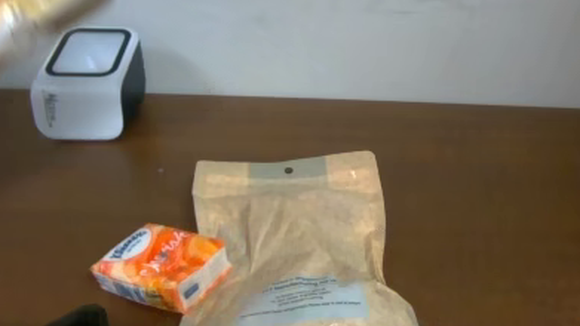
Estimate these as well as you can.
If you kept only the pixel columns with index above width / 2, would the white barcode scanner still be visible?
No.
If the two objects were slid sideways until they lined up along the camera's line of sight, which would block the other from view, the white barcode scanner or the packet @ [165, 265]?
The packet.
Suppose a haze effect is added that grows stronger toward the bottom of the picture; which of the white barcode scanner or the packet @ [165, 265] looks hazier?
The packet.
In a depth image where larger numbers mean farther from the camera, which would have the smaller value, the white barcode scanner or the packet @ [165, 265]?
The packet.
